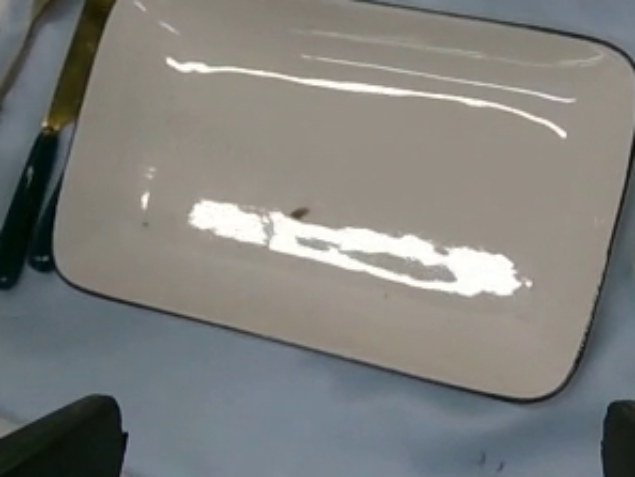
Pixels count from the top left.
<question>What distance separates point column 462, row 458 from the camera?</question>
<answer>35.8 cm</answer>
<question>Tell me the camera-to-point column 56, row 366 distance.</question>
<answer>42.4 cm</answer>
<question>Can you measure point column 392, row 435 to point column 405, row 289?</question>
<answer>6.5 cm</answer>
